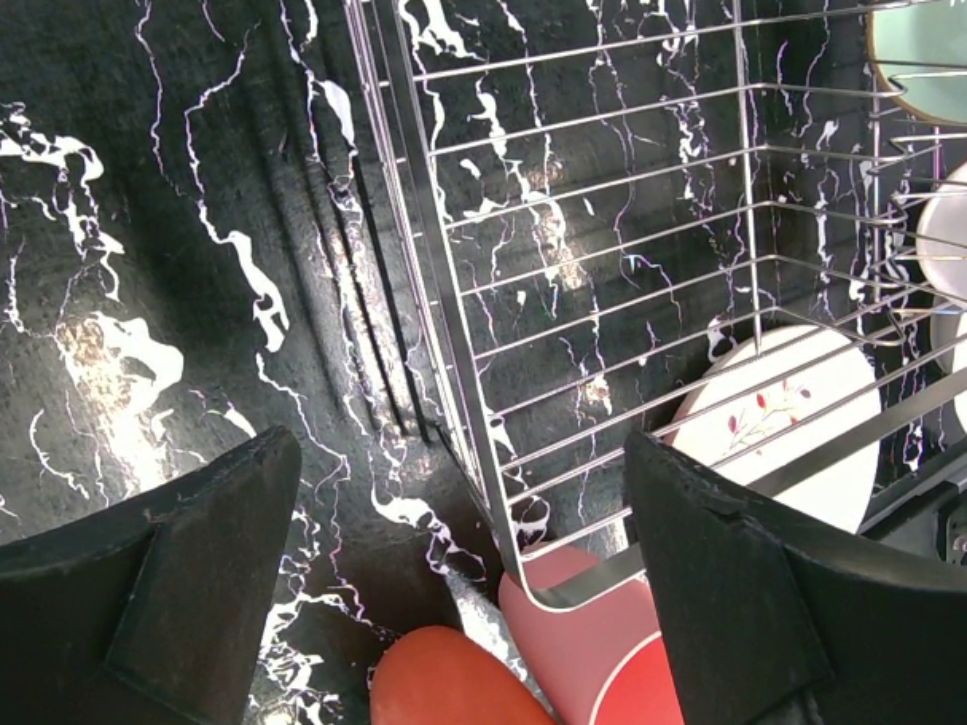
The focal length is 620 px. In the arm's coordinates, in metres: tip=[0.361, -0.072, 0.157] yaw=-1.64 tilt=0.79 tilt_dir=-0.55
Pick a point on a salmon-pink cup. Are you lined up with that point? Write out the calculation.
Salmon-pink cup: at (598, 660)
Spot straight below the gripper: (328, 349)
Offset right in the picture: about 0.088 m
Offset up in the picture: about -0.121 m
Picture right, in the arm's axes = (cos(yaw), sin(yaw)) = (cos(-1.64), sin(-1.64)) = (-0.069, -0.998)
Picture up, in the arm's axes = (-sin(yaw), cos(yaw)) = (0.998, -0.069)
Move = offset right * picture right + offset up * picture up = 0.088 * (-0.069, -0.998) + (-0.121) * (0.998, -0.069) = (-0.127, -0.079) m
Target = tip + move = (0.361, -0.072) + (-0.127, -0.079) = (0.234, -0.151) m
Distance to move = sqrt((-0.127)^2 + (-0.079)^2) = 0.150 m
Lined up (within 0.02 m)? 0.150 >= 0.02, so no
